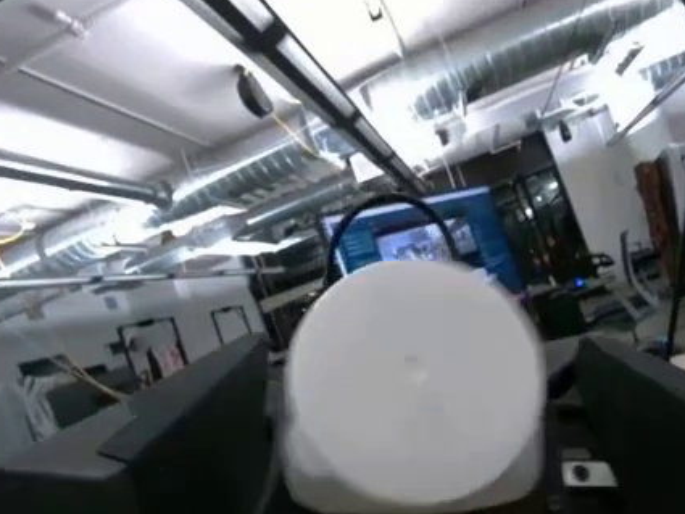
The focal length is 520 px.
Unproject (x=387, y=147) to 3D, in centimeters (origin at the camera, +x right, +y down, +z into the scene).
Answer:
(42.5, -100.7, 482.8)

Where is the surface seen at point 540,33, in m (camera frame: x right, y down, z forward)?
(1.635, -1.842, 4.238)

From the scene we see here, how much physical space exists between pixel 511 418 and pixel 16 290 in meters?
5.94

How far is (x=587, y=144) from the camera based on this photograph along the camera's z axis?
17.142 ft

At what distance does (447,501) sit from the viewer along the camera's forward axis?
87 mm

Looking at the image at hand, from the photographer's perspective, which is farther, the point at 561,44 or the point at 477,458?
the point at 561,44

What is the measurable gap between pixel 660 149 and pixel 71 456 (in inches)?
235.36

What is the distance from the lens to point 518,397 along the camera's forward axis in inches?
3.60

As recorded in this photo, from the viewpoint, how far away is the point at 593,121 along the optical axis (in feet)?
17.20

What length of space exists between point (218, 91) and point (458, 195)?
9.705 feet

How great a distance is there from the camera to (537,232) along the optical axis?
518.5 centimetres

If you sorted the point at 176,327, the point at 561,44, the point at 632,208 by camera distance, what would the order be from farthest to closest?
the point at 176,327
the point at 632,208
the point at 561,44

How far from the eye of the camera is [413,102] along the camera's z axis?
15.338 feet

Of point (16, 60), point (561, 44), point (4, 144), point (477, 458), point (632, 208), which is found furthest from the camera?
point (632, 208)

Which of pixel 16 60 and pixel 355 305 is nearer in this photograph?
pixel 355 305

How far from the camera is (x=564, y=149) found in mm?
5267

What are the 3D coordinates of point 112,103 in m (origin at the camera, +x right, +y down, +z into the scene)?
(-1.612, -1.074, 3.772)

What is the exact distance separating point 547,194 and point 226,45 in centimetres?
343.8

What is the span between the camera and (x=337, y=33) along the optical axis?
3.64m

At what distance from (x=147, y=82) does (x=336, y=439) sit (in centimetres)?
401.1

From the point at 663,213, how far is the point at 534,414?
555.9 centimetres

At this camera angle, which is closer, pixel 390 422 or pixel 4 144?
pixel 390 422

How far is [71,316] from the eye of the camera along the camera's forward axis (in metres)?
5.31
